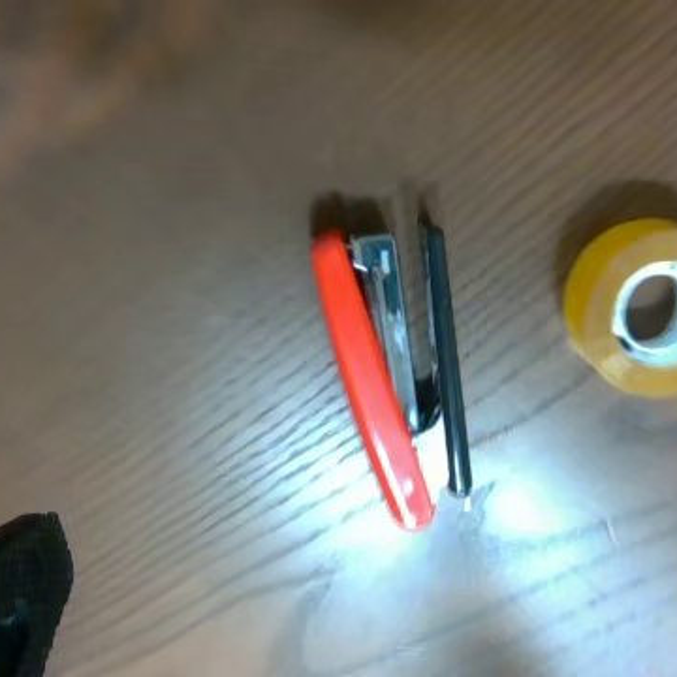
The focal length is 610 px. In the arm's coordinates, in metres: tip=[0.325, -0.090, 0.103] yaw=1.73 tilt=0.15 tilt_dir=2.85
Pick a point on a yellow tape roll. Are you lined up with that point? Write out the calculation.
Yellow tape roll: pixel (661, 365)
Spot straight below the gripper: (342, 358)
Offset right in the picture: about 0.102 m
Offset up in the picture: about -0.005 m
Picture right, in the arm's axes = (cos(yaw), sin(yaw)) = (cos(1.73), sin(1.73)) = (-0.159, 0.987)
Picture up, in the arm's axes = (-sin(yaw), cos(yaw)) = (-0.987, -0.159)
Move = offset right * picture right + offset up * picture up = 0.102 * (-0.159, 0.987) + (-0.005) * (-0.987, -0.159) = (-0.011, 0.101) m
Goal = tip + move = (0.325, -0.090) + (-0.011, 0.101) = (0.314, 0.011) m
Distance to move = sqrt((-0.011)^2 + 0.101^2) = 0.102 m
Lined up (within 0.02 m)? 0.102 >= 0.02, so no
